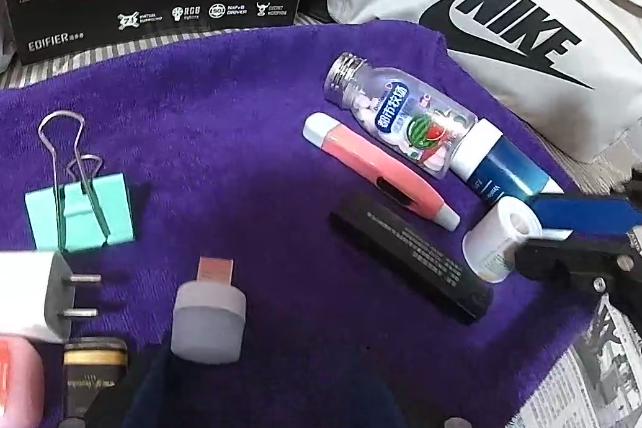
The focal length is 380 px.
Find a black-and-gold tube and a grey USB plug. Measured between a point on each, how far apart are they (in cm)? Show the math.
Black-and-gold tube: at (93, 371), depth ≈ 10.8 cm
Grey USB plug: at (208, 317), depth ≈ 11.2 cm
Gap in the image plane ≈ 4.1 cm
Depth gap = 11.2 − 10.8 = 0.4 cm
Straight-line distance = √(gap in the image plane² + depth gap²) = √(4.1² + 0.4²) = 4.1 cm
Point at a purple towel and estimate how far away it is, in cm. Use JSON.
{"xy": [270, 122], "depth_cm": 18.8}
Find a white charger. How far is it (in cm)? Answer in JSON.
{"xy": [22, 297], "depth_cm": 10.0}
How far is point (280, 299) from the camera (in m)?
0.141
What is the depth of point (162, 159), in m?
0.166
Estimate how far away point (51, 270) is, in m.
0.108
